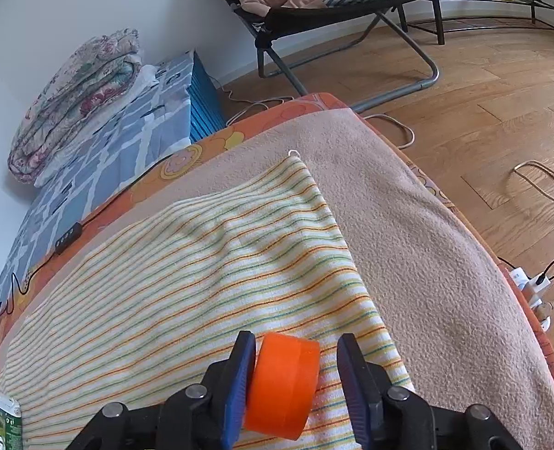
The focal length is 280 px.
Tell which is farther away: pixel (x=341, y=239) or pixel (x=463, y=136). Pixel (x=463, y=136)
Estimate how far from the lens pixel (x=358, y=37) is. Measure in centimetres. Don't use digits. One hundred twenty-six centimetres
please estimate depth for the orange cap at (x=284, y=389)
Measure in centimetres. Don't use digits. Nine centimetres
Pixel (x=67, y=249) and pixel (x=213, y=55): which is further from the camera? Pixel (x=213, y=55)
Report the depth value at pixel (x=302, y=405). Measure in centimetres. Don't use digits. Nine centimetres
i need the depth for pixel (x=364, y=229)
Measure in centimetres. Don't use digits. Seventeen centimetres
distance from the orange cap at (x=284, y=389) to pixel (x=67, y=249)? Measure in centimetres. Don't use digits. Forty-one centimetres
